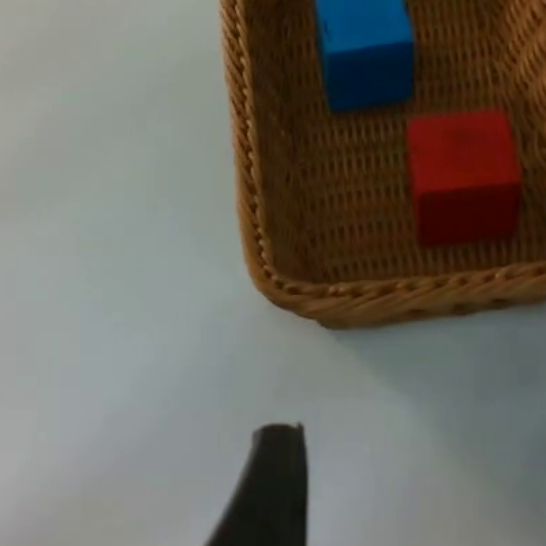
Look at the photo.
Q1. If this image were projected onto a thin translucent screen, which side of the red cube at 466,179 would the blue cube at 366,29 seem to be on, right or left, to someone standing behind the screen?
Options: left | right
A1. right

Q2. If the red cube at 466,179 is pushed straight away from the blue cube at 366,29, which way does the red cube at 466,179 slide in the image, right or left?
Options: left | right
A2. right

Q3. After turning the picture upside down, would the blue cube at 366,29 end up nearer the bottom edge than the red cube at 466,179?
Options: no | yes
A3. yes

